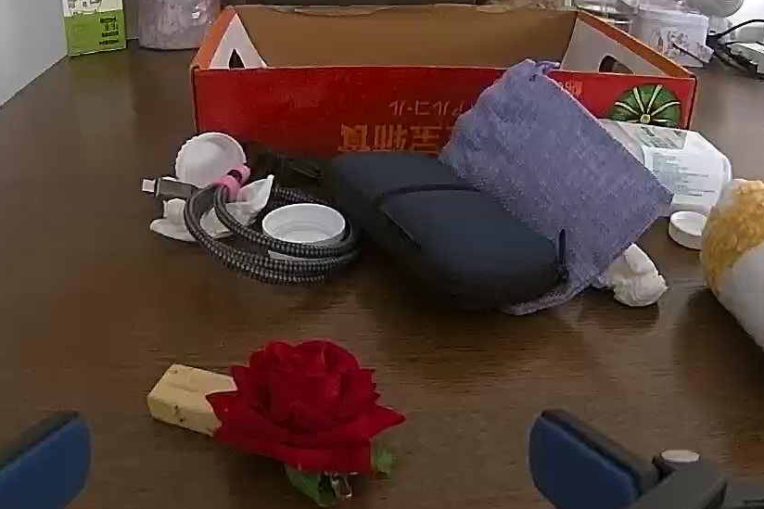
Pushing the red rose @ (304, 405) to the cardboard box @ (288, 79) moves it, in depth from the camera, farther
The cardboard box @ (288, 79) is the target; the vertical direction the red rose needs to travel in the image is up.
